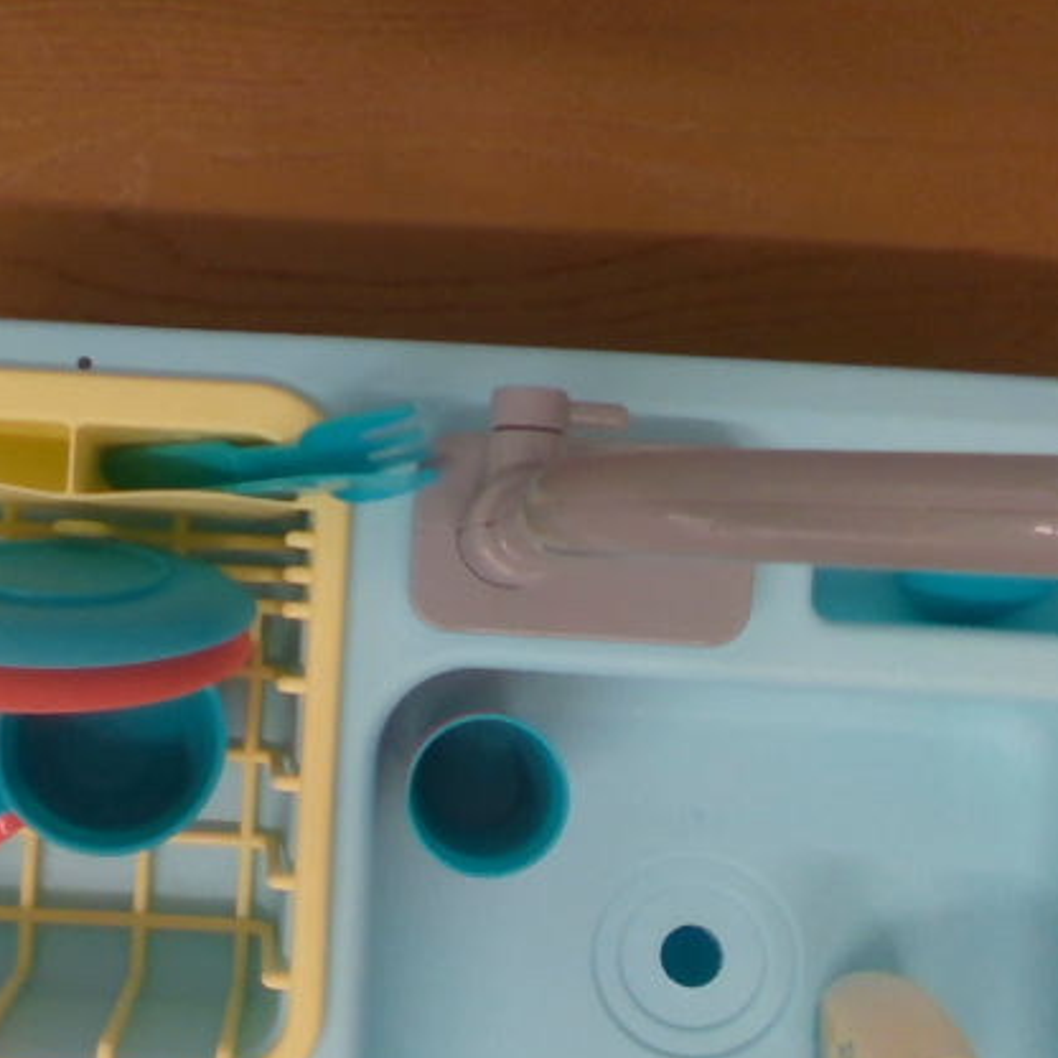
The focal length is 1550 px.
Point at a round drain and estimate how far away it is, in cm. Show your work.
Position in the image: (695, 937)
Opposite edges: (596, 958), (794, 958)
Span in the image = 794 - 596 = 198 px
Real span ≈ 5.8 cm
Distance from the camera = focal length × real span / span in the image = 1550 × 5.8 / 198 = 45.4 cm
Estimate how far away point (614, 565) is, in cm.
37.7
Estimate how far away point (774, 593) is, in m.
0.392
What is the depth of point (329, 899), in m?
0.393
